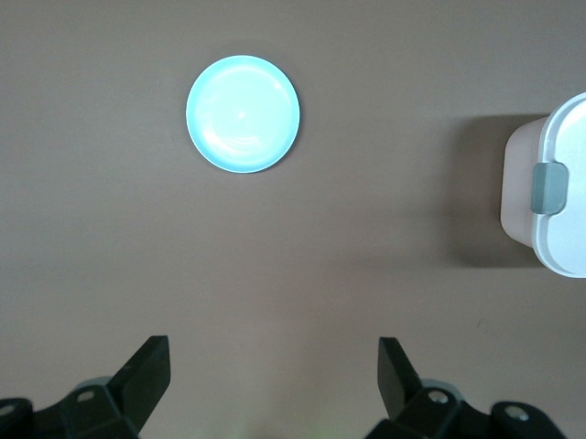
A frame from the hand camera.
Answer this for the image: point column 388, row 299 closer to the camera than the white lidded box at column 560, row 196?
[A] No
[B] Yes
A
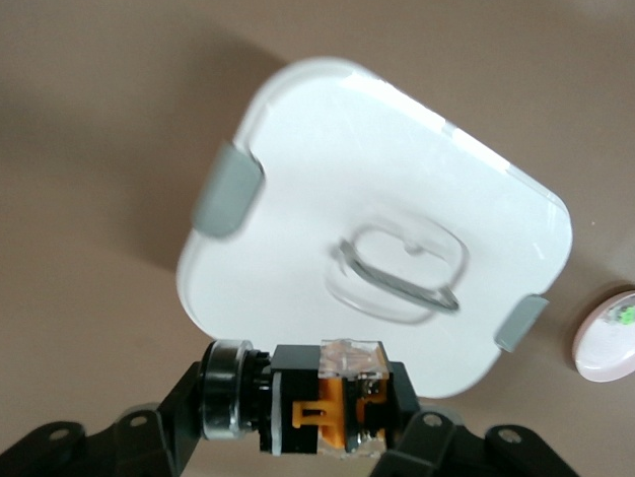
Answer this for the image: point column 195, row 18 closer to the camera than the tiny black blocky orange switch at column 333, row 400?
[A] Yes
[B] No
B
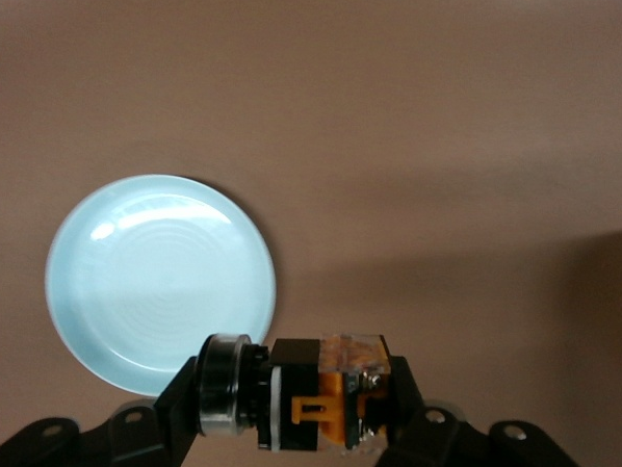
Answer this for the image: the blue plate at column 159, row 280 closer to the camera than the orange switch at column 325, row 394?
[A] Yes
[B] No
B
